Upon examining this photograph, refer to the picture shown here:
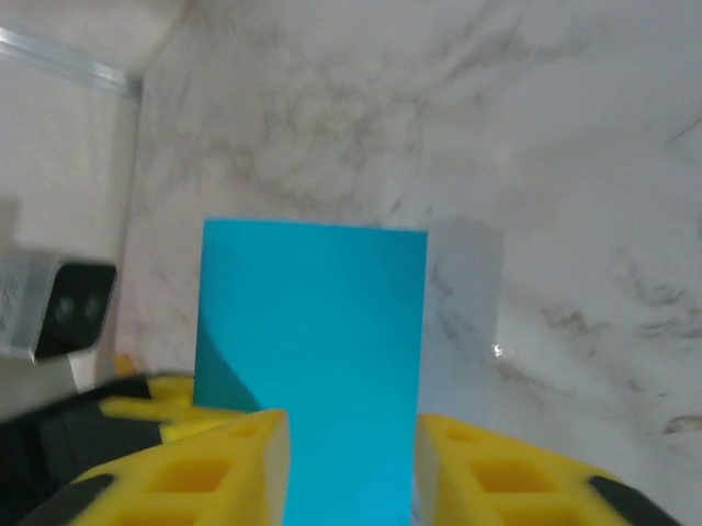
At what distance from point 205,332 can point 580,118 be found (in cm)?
16.5

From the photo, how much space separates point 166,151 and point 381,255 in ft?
1.56

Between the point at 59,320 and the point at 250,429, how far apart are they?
0.14 m

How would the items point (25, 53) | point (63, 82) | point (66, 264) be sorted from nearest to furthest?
point (66, 264) < point (25, 53) < point (63, 82)

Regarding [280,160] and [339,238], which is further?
[280,160]

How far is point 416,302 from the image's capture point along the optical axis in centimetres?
16.4

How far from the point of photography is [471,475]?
0.07 metres

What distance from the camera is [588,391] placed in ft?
0.48

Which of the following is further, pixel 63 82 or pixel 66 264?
pixel 63 82

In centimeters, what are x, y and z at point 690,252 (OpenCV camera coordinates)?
(10.3, -0.4, 13.0)

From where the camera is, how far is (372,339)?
0.533ft

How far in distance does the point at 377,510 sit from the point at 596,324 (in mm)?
104

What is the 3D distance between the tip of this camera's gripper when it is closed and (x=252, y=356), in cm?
8.4

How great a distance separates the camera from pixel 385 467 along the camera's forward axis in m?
0.16

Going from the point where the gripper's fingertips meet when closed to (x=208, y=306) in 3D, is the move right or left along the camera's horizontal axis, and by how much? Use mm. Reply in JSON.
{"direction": "left", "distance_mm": 57}

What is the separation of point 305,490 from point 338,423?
0.03 meters

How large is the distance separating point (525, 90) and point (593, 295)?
3.47 inches

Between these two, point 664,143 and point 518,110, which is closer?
point 664,143

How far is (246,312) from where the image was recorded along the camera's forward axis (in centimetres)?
16.9

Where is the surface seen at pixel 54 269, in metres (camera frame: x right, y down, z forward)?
(-0.115, 0.001, 0.166)

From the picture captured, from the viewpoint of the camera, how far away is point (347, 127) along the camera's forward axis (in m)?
0.27

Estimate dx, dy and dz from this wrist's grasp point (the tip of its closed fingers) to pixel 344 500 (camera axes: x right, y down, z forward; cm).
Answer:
(-0.3, 5.1, 6.7)

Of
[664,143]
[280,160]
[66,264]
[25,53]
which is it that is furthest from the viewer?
[25,53]

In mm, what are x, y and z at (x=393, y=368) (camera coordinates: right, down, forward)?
(16, 38, 162)

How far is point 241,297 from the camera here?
6.68 inches

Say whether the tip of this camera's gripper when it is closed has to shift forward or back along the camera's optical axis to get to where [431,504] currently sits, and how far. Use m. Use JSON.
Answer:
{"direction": "back", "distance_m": 0.021}

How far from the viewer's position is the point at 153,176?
0.58 metres
